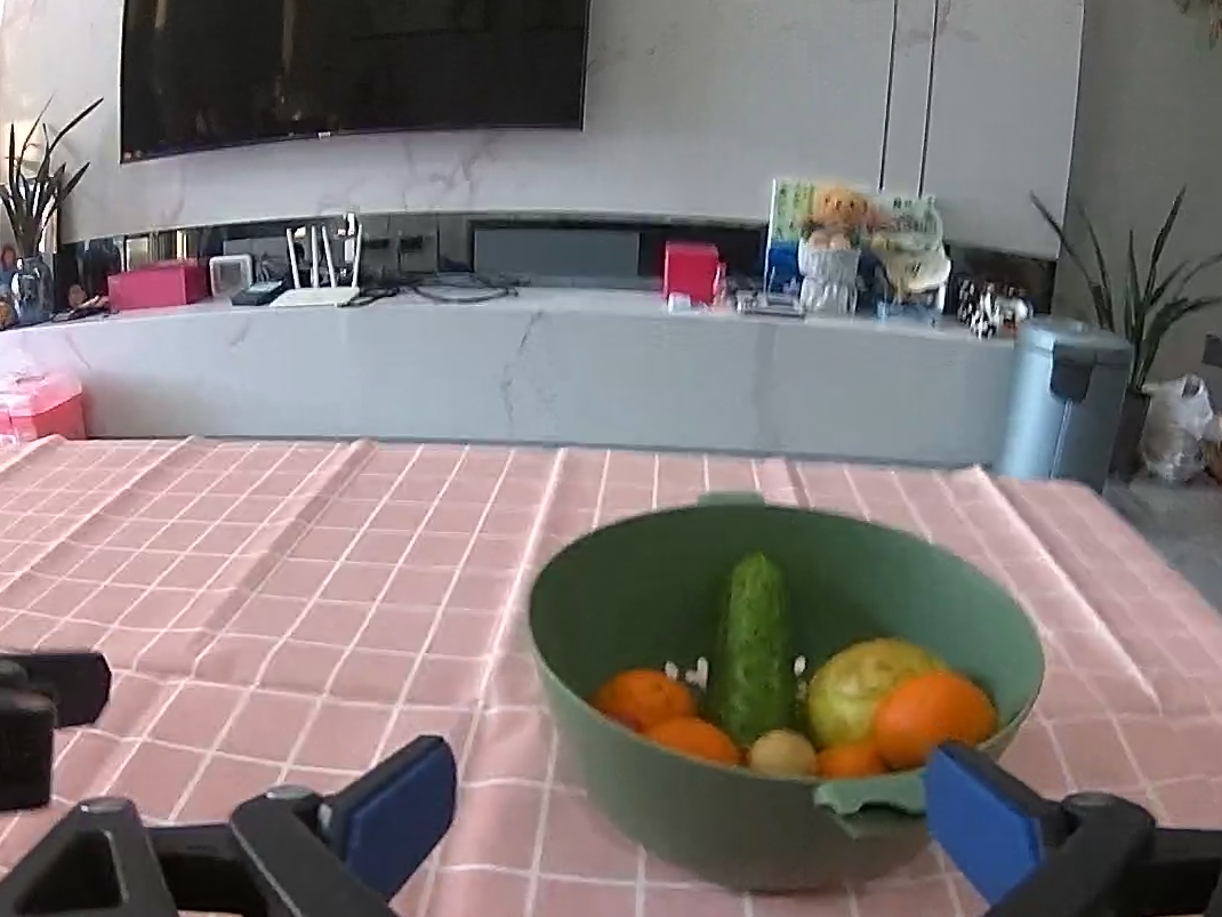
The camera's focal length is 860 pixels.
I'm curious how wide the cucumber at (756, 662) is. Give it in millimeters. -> Around 31 millimeters, I'd say.
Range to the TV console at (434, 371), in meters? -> It's roughly 1.757 meters from the lens.
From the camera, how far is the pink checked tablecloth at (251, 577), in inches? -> The depth is 18.0 inches.
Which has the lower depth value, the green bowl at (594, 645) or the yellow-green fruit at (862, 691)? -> The yellow-green fruit sits closer.
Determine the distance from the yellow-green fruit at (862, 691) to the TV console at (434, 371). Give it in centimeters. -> Roughly 163.1 centimeters in a straight line.
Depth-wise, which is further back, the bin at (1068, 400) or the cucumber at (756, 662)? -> The bin is further.
